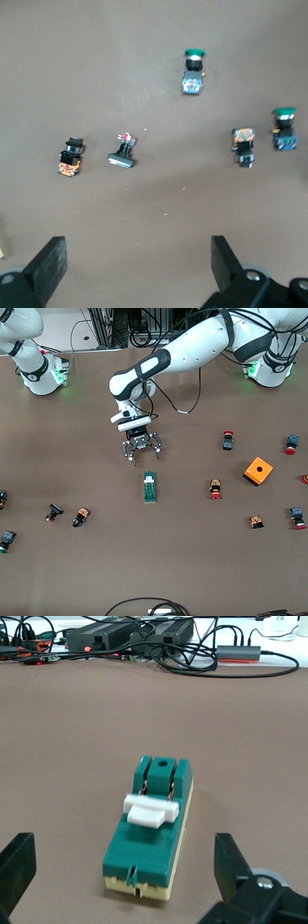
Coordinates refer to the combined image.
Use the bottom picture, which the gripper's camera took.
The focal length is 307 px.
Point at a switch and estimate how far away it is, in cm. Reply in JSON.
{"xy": [152, 830], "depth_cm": 21.4}
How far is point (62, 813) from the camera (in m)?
0.281
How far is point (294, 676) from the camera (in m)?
0.565
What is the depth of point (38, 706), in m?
0.501
